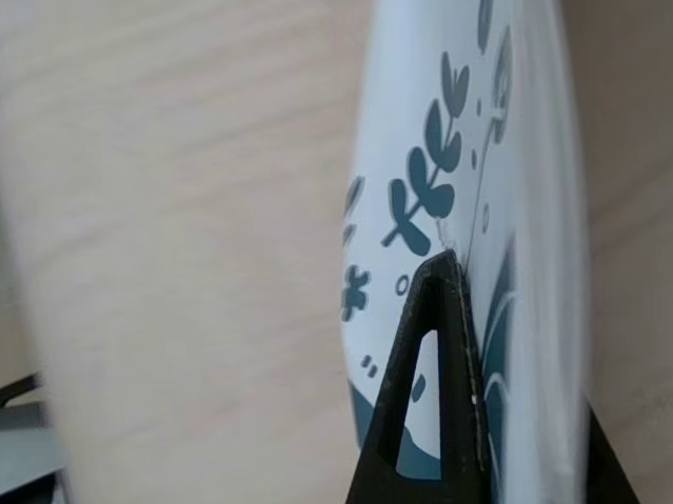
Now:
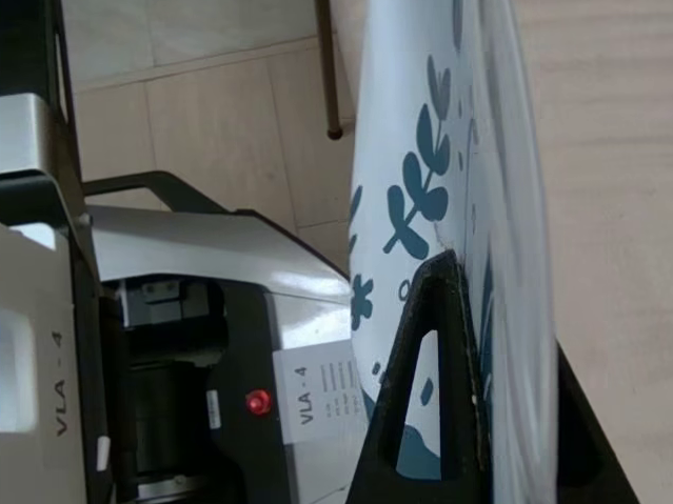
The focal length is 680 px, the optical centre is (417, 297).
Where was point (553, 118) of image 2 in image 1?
[160, 135]
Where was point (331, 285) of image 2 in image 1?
hidden
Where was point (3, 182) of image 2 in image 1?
out of view
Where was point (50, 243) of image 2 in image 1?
out of view
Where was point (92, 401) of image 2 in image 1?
out of view
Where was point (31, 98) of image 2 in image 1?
out of view
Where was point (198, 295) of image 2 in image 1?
hidden
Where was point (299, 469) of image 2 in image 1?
out of view
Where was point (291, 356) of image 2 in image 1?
out of view
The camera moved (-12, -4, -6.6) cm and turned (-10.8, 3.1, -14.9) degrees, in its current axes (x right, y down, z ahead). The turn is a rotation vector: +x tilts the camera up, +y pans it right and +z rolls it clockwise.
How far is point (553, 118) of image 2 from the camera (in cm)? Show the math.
Match in image 1: (160, 135)
Lens distortion: small
Without the rotation = (160, 135) rotated by (10.8, -3.1, 14.9) degrees = (169, -87)
Disparity in x = 169 - 553 = -384 px
Pixels from centre = 169 - 417 = -248 px
Depth = (focal length * move right - pixels from centre * move ahead) / disparity = (680 * (-12) - (-248) * (-6.6)) / (-384) = (-8160 - 1636.8) / (-384) = -9796.8 / (-384) = 25.5 cm
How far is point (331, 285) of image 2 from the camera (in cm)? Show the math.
Match in image 1: hidden, so can't triangulate
Depth by eye ~ 80.9 cm
